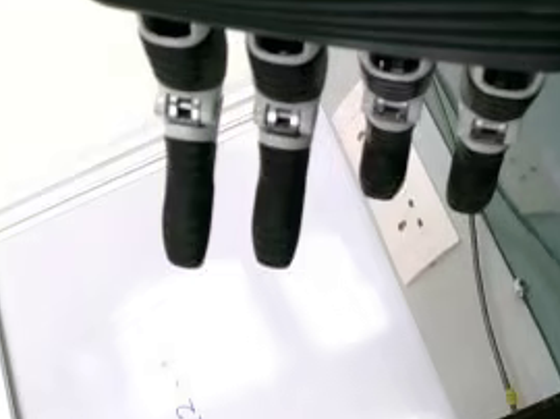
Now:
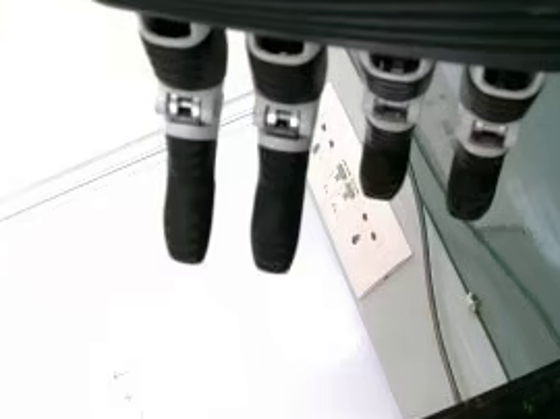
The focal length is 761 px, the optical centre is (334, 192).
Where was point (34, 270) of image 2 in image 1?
[81, 259]
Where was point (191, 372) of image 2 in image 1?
[241, 358]
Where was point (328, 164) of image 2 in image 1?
hidden
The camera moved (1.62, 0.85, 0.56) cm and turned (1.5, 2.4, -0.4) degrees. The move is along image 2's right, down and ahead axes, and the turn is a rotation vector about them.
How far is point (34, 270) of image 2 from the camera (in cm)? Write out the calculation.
Same point in image 1: (81, 259)
Lens distortion: too large to triangulate
Depth by eye ≈ 88.4 cm
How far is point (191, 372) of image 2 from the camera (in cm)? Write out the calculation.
Same point in image 1: (241, 358)
Lens distortion: small
Corrected for the turn = (241, 358) rotated by (-1.5, -2.4, 0.4) degrees = (207, 379)
Parallax in x = 207 - 191 = 16 px
Pixels from centre = 207 - 334 = -127 px
Depth = (focal length × move right - pixels from centre × move ahead) / parallax = (761 × 1.62 - (-127) × 0.56) / 16 = (1232.82 - (-71.12)) / 16 = 1303.94 / 16 = 81.5 cm
